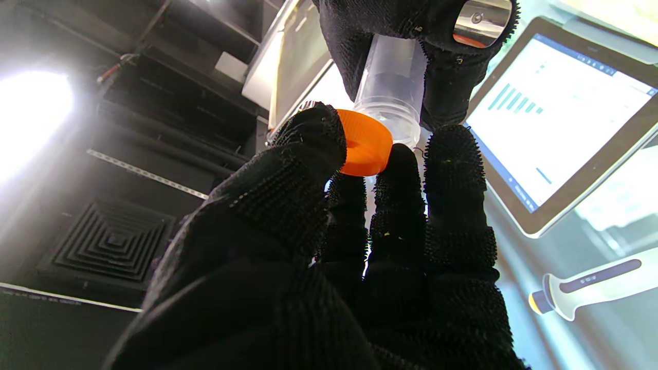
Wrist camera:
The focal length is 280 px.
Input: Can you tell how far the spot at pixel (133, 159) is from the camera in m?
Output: 2.35 m, roughly.
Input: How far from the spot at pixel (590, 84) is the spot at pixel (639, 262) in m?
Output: I get 0.38 m.
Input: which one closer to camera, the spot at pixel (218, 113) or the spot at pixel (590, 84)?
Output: The spot at pixel (590, 84) is nearer the lens.
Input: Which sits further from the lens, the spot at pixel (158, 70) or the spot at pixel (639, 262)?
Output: Probably the spot at pixel (158, 70).
